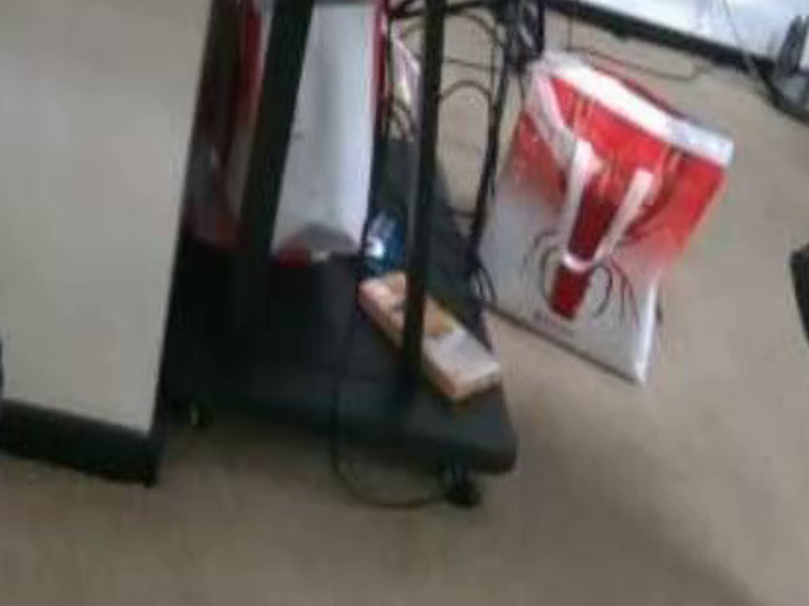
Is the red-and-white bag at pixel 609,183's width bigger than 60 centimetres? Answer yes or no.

no

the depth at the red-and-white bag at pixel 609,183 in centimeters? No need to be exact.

132

